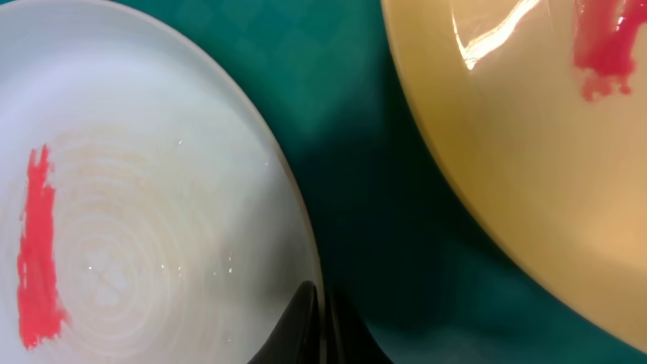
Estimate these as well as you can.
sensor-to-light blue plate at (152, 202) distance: 11.4 centimeters.
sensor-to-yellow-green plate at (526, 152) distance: 7.9 centimeters.
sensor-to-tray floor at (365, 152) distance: 9.8 centimeters.
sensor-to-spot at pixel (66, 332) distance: 12.9 centimeters.
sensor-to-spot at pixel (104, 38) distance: 10.8 centimeters.
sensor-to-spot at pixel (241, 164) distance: 10.3 centimeters.
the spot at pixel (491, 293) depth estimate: 9.2 centimeters.
